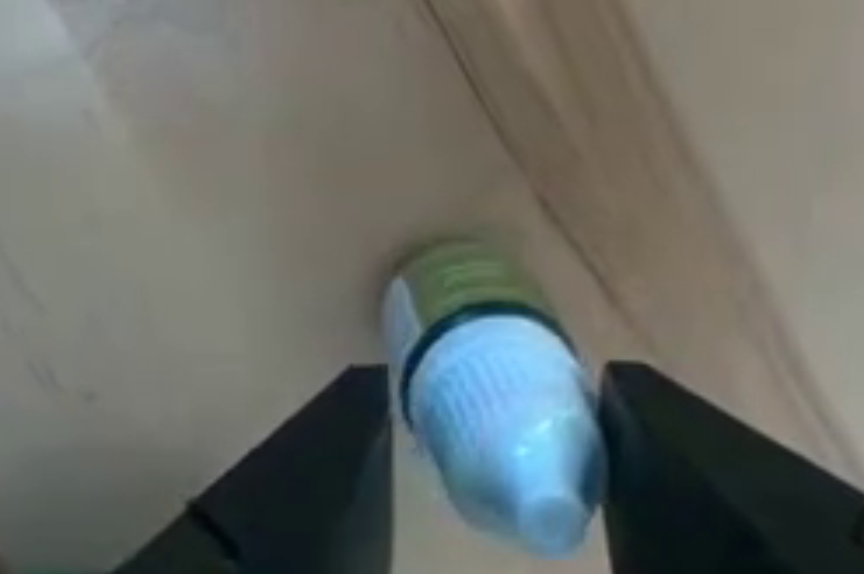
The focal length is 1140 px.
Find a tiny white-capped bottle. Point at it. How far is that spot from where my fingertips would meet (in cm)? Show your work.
Where the fingertips would meet: pixel (516, 427), depth ~ 10.9 cm
Tiny white-capped bottle: pixel (491, 379), depth ~ 10.1 cm
Ahead = object depth - fingertip depth = 10.1 - 10.9 = -0.8 cm
Right of the fingertips ~ -0.3 cm
Down from the fingertips ~ -0.6 cm
Straight-line distance = sqrt(ahead**2 + right**2 + down**2) = sqrt((-0.8)**2 + (-0.3)**2 + (-0.6)**2) = 1.0 cm
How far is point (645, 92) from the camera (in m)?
0.132
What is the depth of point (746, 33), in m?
0.131
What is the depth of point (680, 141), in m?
0.134
